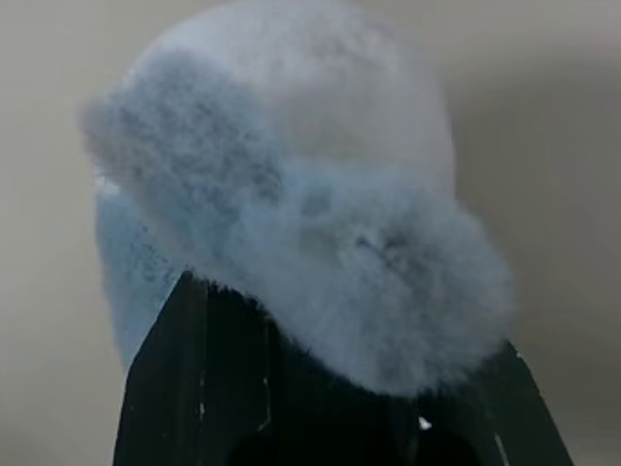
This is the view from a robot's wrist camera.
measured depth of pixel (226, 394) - 0.063 m.
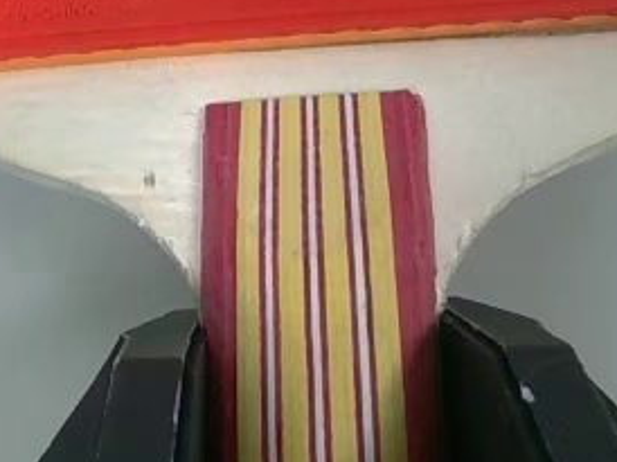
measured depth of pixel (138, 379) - 0.074 m.
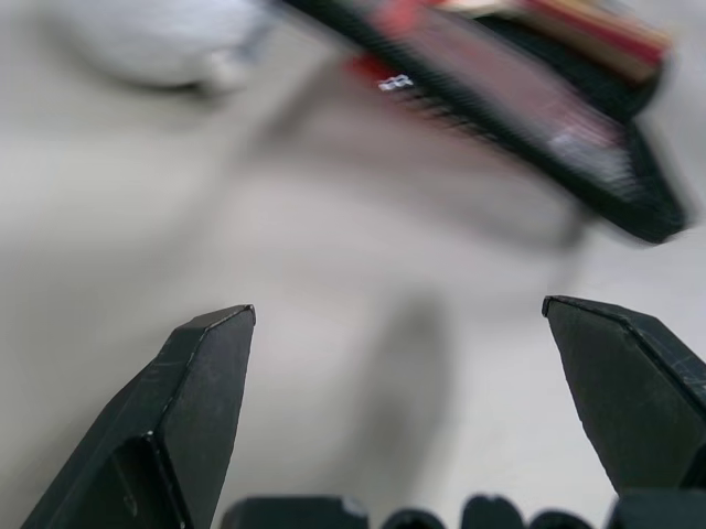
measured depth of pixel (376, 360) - 0.124 m.
